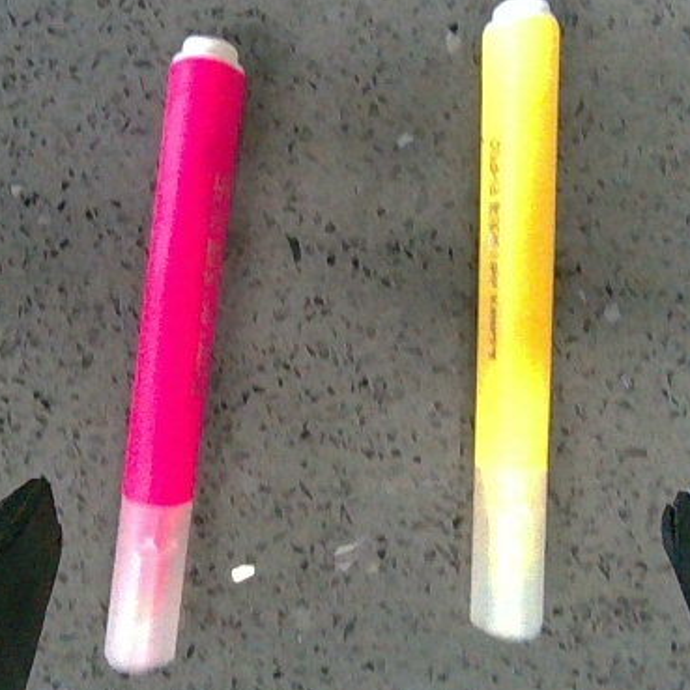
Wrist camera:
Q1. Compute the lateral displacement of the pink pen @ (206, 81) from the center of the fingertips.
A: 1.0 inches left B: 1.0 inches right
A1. A: 1.0 inches left

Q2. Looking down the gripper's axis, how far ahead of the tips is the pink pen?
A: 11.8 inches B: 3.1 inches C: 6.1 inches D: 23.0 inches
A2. B: 3.1 inches

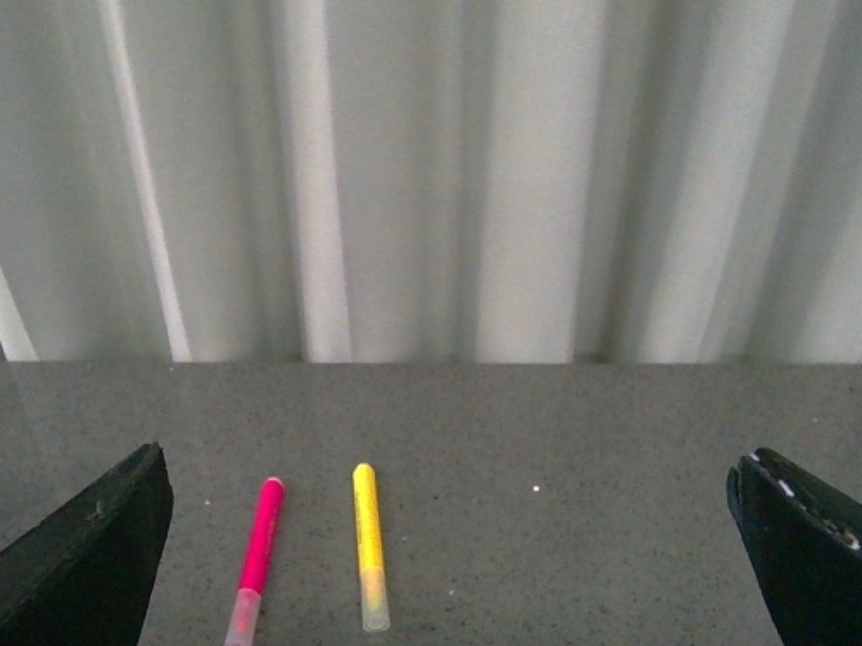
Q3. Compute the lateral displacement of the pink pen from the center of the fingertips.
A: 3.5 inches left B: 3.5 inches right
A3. A: 3.5 inches left

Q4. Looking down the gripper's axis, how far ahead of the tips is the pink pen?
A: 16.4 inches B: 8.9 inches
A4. B: 8.9 inches

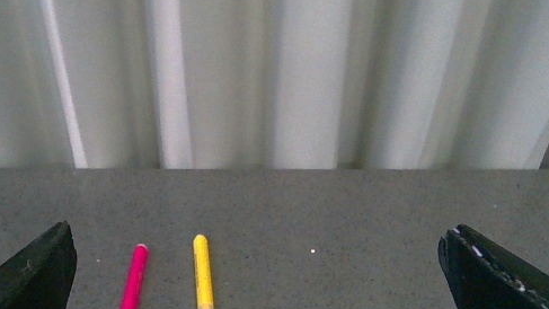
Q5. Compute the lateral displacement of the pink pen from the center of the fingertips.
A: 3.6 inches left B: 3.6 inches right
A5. A: 3.6 inches left

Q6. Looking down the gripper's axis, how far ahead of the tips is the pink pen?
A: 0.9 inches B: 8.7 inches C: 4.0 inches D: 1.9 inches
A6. B: 8.7 inches

